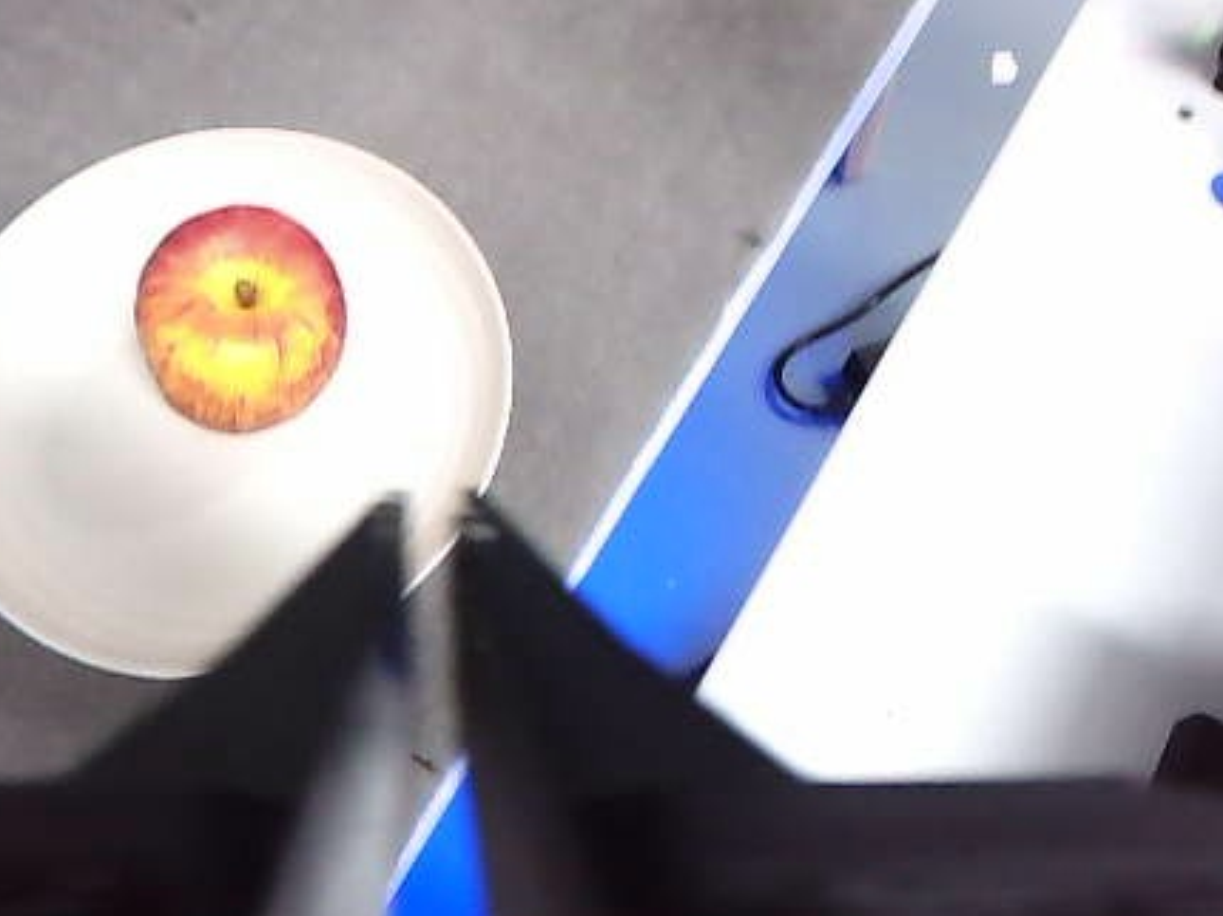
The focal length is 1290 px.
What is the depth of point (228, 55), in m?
0.539
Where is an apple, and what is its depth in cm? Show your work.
Pixel: (243, 300)
Edges: (200, 214), (283, 420)
Apparent span = √((283 − 200)² + (420 − 214)²) = 222 px
Physical span ≈ 7.7 cm
Depth = focal length × physical span ÷ apparent span = 1290 × 7.7 ÷ 222 = 44.7 cm
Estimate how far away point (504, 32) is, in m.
0.538
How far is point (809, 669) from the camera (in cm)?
40.6
